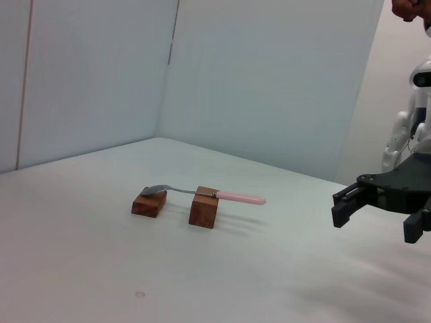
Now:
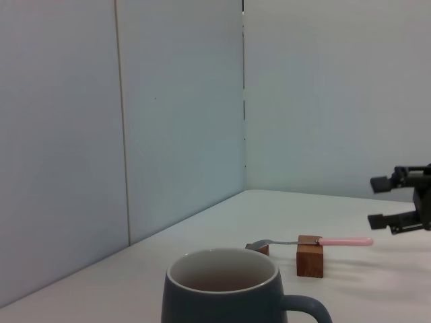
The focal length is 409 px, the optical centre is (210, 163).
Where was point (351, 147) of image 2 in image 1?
[266, 113]
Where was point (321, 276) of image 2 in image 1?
[211, 227]
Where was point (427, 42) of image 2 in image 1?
[355, 24]
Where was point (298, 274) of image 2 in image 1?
[190, 222]
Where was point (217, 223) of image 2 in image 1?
[119, 164]
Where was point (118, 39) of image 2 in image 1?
out of view
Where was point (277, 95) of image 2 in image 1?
[205, 46]
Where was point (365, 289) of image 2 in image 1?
[249, 244]
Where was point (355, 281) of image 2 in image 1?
[242, 236]
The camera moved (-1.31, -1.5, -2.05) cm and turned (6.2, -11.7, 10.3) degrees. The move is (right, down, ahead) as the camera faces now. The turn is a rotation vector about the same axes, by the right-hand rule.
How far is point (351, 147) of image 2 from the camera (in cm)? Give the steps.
In image 1: (266, 113)
Lens distortion: small
Corrected for the turn = (266, 113) rotated by (-6.2, 11.7, -10.3) degrees = (347, 139)
Shift in y = 139 - 147 = -8 px, too small to triangulate
Estimated depth ~ 84.9 cm
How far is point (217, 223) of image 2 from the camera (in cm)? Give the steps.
In image 1: (119, 164)
Lens distortion: small
Corrected for the turn = (119, 164) rotated by (-6.2, 11.7, -10.3) degrees = (209, 216)
Shift in x = 209 - 217 = -8 px, too small to triangulate
Estimated depth ~ 70.3 cm
